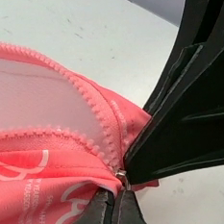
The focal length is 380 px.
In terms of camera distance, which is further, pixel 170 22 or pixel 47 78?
pixel 170 22

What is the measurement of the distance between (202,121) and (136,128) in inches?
1.23

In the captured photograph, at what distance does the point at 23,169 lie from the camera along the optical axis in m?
0.159

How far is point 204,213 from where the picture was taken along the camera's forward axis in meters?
0.380

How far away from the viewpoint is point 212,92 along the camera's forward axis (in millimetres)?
176

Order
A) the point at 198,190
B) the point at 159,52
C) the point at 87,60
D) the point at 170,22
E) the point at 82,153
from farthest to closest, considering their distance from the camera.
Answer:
the point at 170,22 > the point at 159,52 > the point at 87,60 > the point at 198,190 > the point at 82,153

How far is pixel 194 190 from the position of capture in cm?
40.2

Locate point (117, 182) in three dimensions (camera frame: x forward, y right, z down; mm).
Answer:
(147, 2, 28)

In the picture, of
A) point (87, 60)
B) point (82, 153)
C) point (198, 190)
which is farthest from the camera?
point (87, 60)

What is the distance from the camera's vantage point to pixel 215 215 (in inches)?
15.01

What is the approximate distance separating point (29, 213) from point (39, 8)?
0.541 metres

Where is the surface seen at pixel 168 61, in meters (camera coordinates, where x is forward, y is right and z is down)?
(0.192, 0.029, -0.025)

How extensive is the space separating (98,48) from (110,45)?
0.024m

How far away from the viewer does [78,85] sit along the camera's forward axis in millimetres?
172

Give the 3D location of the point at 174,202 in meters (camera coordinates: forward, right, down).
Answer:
(0.384, 0.065, 0.094)

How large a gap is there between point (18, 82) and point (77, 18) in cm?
47.4

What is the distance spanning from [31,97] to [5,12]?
1.512 ft

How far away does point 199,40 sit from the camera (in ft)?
0.617

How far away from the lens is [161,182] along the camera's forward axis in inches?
15.82

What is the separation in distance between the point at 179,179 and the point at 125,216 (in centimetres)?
31.4

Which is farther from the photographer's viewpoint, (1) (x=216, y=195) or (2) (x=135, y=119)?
(1) (x=216, y=195)

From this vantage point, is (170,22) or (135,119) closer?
(135,119)

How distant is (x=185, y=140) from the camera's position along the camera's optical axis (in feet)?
0.573
